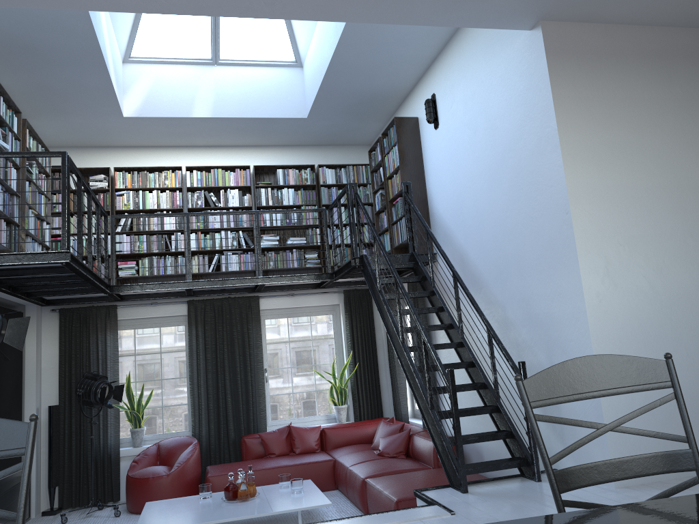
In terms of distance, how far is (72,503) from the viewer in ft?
23.3

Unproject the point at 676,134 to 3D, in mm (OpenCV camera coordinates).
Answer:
(2482, -781, 4586)

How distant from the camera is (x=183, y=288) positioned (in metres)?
7.09

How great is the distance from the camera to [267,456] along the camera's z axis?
7.30 m

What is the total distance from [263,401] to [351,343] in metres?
1.39

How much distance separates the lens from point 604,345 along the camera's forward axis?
409cm

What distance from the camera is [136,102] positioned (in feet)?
24.0

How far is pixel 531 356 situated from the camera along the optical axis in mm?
4831

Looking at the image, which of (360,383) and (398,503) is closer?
(398,503)

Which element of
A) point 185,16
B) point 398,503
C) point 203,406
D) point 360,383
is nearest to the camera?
point 398,503

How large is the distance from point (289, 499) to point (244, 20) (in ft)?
17.5

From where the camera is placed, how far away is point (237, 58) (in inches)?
302

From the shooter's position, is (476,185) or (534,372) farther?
(476,185)

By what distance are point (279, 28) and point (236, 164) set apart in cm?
202

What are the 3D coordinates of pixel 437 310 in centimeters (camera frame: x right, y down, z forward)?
(85, 70, 583)

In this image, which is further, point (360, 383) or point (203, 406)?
point (360, 383)

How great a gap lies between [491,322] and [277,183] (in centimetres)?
400

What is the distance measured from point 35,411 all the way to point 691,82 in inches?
296

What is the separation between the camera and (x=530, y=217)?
475 cm

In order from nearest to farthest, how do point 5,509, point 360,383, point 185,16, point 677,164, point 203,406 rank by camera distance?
point 677,164
point 5,509
point 185,16
point 203,406
point 360,383

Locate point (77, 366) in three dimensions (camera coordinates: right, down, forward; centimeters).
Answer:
(-335, 159, 746)

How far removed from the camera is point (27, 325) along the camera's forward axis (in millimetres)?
3674

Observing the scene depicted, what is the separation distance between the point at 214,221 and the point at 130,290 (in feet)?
5.01
